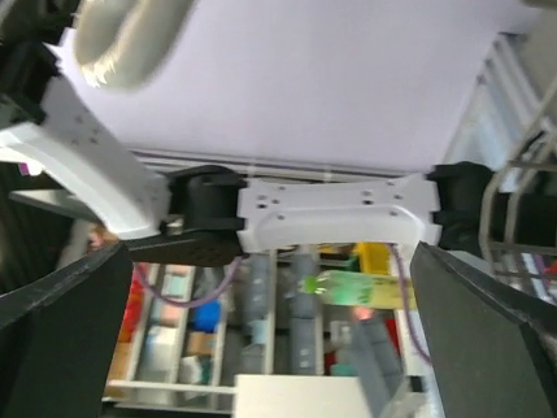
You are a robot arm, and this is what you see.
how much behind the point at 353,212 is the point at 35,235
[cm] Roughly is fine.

347 centimeters

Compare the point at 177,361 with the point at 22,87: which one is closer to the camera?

The point at 22,87

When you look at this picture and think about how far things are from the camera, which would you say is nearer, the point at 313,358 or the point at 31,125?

The point at 31,125

